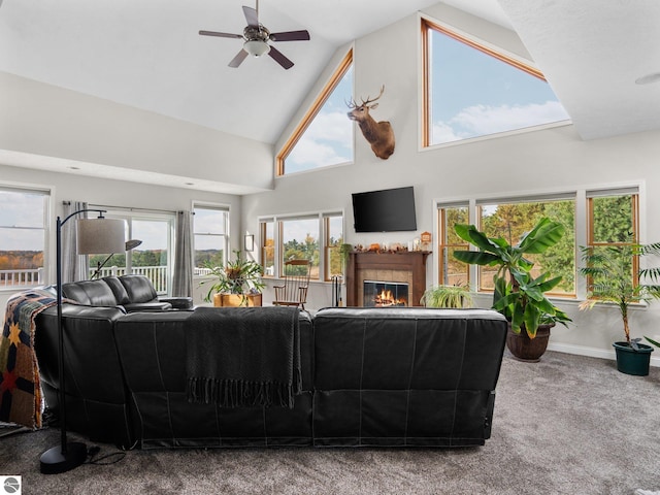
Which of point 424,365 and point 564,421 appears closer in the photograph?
point 424,365

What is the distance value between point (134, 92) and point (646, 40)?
6.23m

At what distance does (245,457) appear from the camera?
7.69ft

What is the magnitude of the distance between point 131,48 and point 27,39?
1175mm

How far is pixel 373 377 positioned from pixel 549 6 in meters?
2.33

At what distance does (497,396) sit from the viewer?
135 inches

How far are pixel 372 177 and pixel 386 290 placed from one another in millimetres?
1921

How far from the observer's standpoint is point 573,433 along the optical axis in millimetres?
2703

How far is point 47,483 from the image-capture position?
6.85 feet

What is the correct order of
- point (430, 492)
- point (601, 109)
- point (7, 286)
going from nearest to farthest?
point (430, 492), point (601, 109), point (7, 286)

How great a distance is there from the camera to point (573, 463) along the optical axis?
2314 millimetres

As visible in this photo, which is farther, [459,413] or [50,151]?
[50,151]

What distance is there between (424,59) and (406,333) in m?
5.38

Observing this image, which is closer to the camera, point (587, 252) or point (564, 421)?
point (564, 421)

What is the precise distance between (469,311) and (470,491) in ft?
3.07

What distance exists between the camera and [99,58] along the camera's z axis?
541 cm

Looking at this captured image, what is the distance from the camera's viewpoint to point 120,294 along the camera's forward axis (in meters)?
5.30

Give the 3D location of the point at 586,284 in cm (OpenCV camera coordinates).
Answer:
(311, 44, 477)

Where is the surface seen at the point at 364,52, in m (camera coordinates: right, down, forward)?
(0.60, -3.41, 6.86)

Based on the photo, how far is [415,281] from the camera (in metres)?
6.05

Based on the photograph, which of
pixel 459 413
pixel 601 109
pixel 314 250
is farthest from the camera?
pixel 314 250

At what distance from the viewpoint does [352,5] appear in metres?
6.00

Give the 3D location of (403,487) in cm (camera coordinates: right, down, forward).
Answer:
(39, 125, 206)
